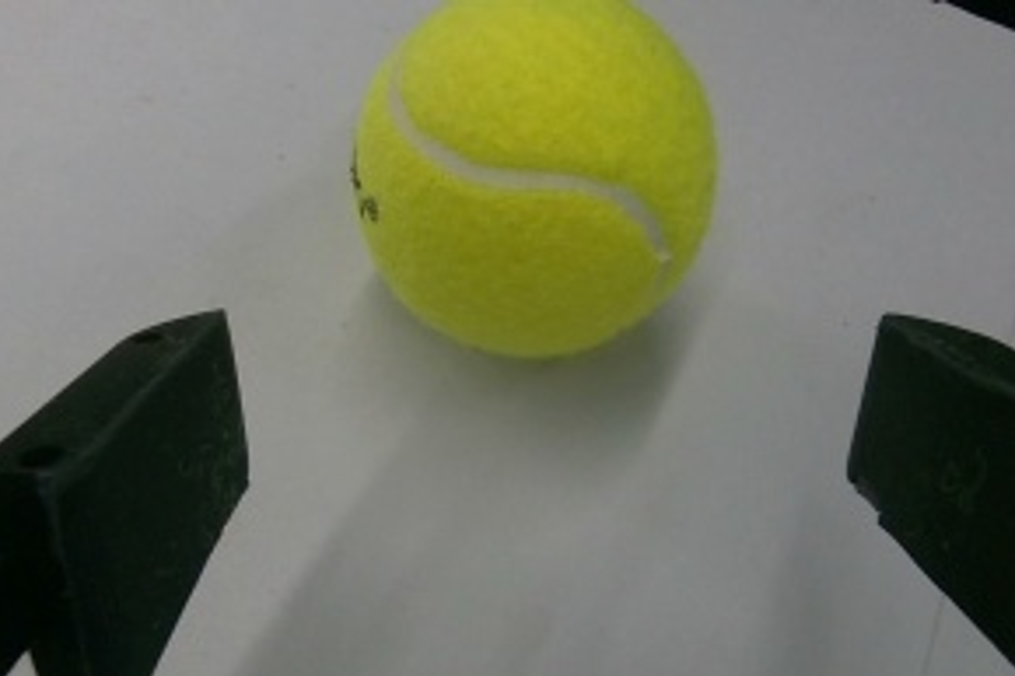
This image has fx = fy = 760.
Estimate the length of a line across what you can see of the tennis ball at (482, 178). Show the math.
Actual size ≈ 6.1 cm
Opposite edges: (351, 178), (712, 178)
Apparent size = 712 − 351 = 361 px
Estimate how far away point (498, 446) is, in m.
0.150
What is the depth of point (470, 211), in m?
0.116
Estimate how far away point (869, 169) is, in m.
0.209
